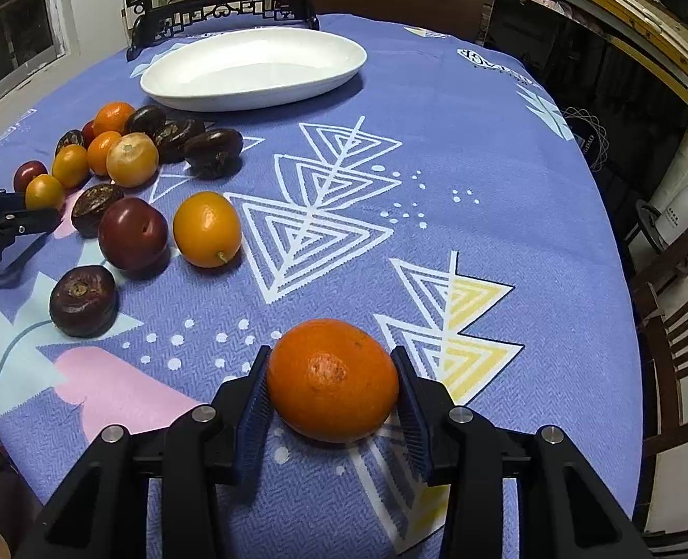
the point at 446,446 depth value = 6.8 centimetres
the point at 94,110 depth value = 27.5 centimetres
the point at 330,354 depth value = 9.4 centimetres
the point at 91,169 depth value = 18.6 centimetres
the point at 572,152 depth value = 26.2 centimetres
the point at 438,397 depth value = 8.7 centimetres
